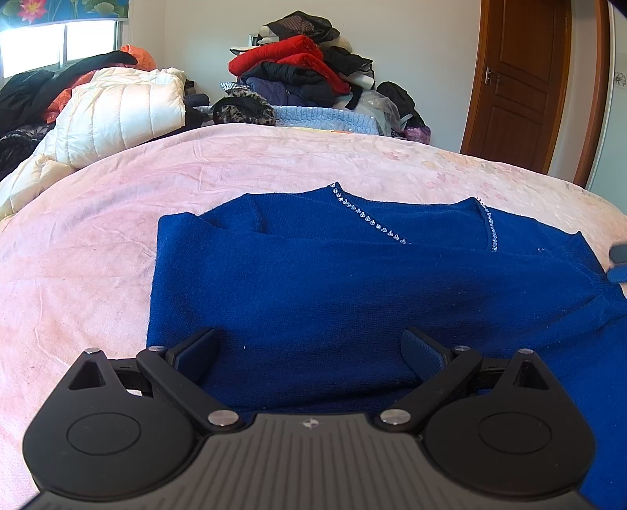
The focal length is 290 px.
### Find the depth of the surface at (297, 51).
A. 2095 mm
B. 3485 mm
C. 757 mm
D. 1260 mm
D

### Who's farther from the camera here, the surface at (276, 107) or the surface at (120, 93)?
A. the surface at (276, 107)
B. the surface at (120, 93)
A

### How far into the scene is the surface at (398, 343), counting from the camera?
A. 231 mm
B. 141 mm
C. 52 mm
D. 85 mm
B

